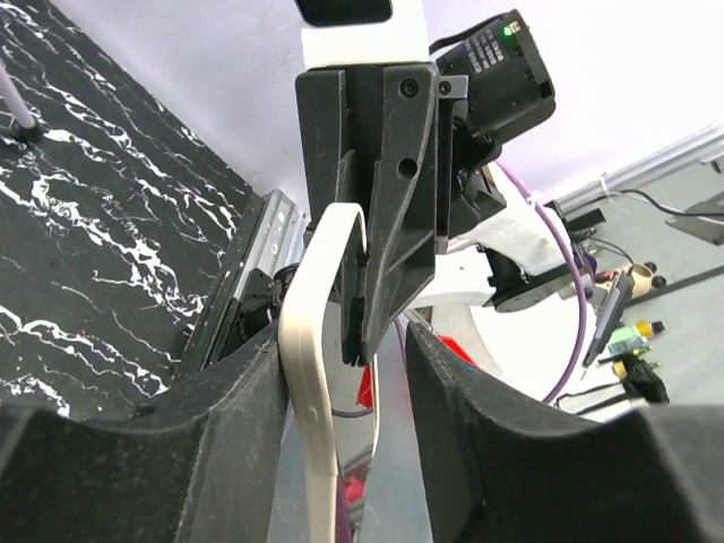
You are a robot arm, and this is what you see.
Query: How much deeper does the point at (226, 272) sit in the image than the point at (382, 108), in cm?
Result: Roughly 41 cm farther from the camera.
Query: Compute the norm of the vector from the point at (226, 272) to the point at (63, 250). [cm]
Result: Roughly 21 cm.
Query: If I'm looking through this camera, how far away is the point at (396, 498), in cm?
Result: 69 cm from the camera.
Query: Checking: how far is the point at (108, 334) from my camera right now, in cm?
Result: 43 cm, roughly.
